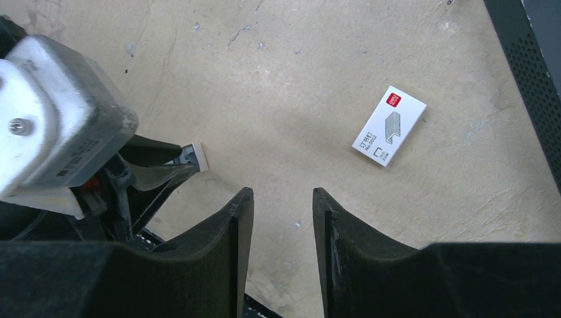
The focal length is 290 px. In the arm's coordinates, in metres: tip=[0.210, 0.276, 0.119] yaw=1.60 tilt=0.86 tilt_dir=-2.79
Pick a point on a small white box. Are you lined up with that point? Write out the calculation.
Small white box: at (398, 112)
Going straight down, the gripper lands at: (327, 170)
Offset right in the picture ≈ 0.057 m
Offset up in the picture ≈ 0.047 m
Picture right, in the arm's axes = (cos(yaw), sin(yaw)) = (cos(1.60), sin(1.60)) = (-0.029, 1.000)
Picture up, in the arm's axes = (-sin(yaw), cos(yaw)) = (-1.000, -0.029)
Move = offset right × picture right + offset up × picture up = 0.057 × (-0.029, 1.000) + 0.047 × (-1.000, -0.029) = (-0.049, 0.056) m
New position = tip + move = (0.210, 0.276) + (-0.049, 0.056) = (0.161, 0.332) m
Length of the move = √((-0.049)² + 0.056²) = 0.074 m
Lined up (within 0.02 m)? 0.074 ≥ 0.02, so no
